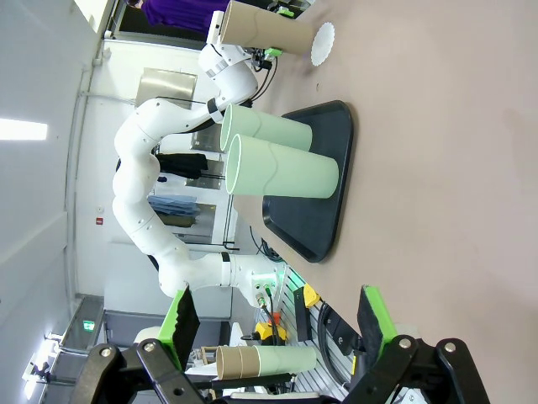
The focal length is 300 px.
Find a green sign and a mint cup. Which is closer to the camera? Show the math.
Green sign: at (88, 324), depth ~ 373.7 cm
Mint cup: at (244, 121), depth ~ 48.9 cm
Compare the depths: 48.9 < 373.7
Answer: mint cup
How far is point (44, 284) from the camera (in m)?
2.94
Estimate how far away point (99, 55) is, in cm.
362.2
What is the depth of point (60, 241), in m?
3.44
